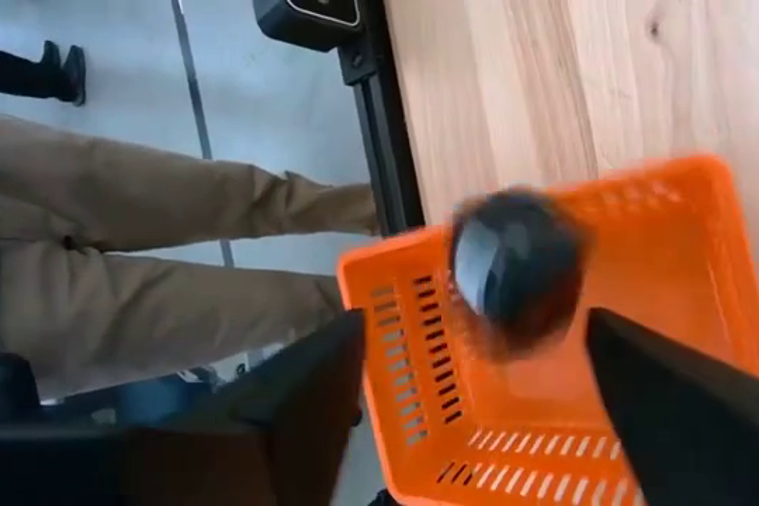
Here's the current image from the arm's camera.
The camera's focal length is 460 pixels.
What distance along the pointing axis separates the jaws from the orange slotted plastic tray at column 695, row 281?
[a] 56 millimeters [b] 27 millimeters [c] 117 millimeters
a
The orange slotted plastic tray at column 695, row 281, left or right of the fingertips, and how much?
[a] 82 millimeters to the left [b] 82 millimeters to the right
b
